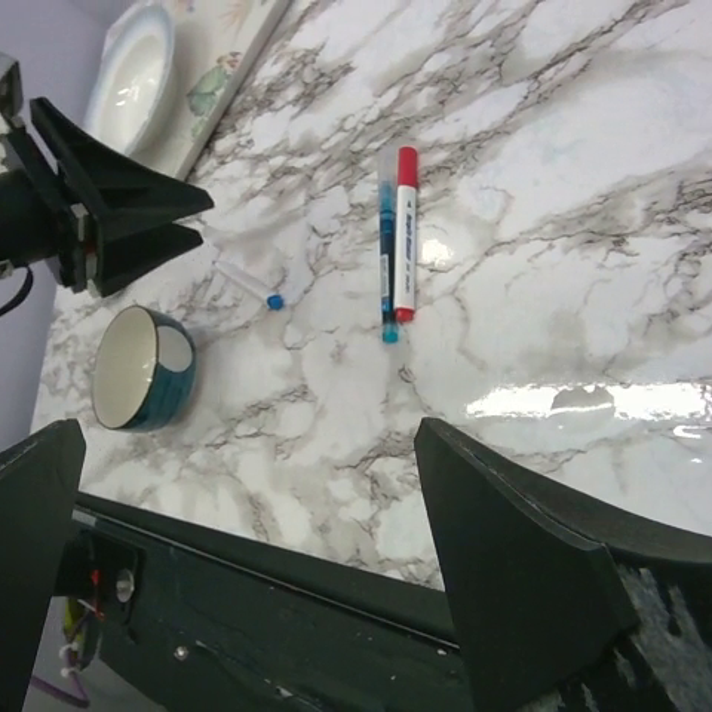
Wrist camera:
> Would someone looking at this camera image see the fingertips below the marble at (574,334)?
Yes.
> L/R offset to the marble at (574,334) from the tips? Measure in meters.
Right 0.16 meters.
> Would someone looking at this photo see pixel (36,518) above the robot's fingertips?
No.
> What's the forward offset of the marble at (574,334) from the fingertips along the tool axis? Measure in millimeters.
Approximately 119 millimeters.
